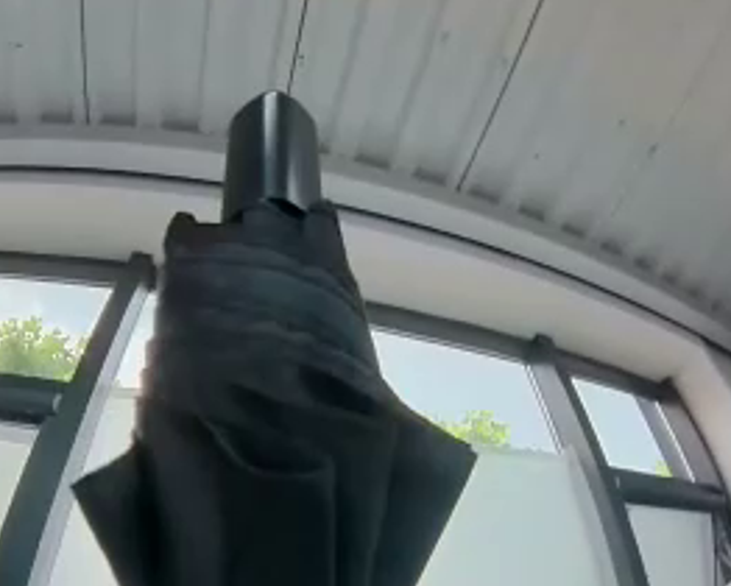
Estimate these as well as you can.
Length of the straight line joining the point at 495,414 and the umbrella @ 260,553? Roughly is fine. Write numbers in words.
five feet
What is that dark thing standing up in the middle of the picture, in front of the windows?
It's a folded black umbrella.
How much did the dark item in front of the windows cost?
I can't tell its price.
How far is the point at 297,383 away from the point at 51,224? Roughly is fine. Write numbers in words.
six feet
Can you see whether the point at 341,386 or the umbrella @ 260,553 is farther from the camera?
the point at 341,386
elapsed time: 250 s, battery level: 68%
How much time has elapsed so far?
The elapsed time is 250 s.
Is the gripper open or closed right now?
Can't tell, no gripper is visible.
